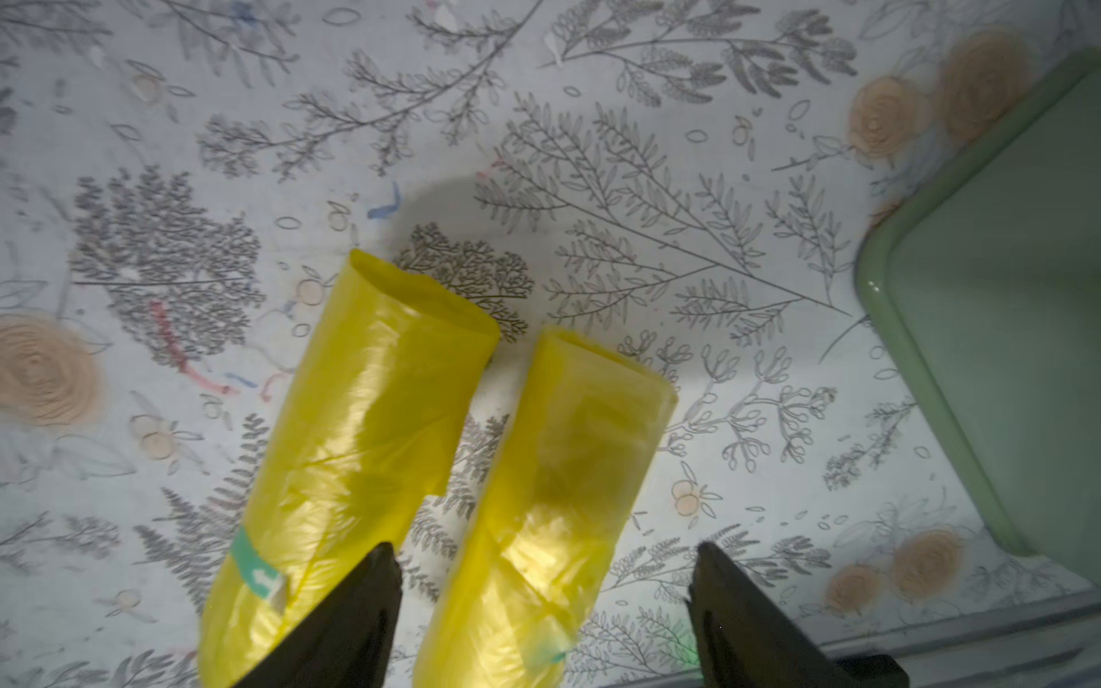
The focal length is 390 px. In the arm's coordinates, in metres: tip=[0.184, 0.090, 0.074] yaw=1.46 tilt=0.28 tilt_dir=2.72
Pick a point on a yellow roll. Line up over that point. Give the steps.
Yellow roll: at (364, 438)
Where the gripper would land: (543, 521)
Offset right in the image ≈ -0.048 m
Offset up in the image ≈ 0.026 m
Image right, in the arm's axes = (cos(yaw), sin(yaw)) = (cos(1.46), sin(1.46)) = (0.111, 0.994)
Image up, in the arm's axes = (-sin(yaw), cos(yaw)) = (-0.994, 0.111)
Move = offset right × image right + offset up × image up = -0.048 × (0.111, 0.994) + 0.026 × (-0.994, 0.111) = (-0.031, -0.045) m
Goal = tip + move = (0.184, 0.090) + (-0.031, -0.045) = (0.153, 0.045) m
Length of the move = √((-0.031)² + (-0.045)²) = 0.055 m
Lined up to begin with (within 0.02 m)? 0.055 ≥ 0.02, so no
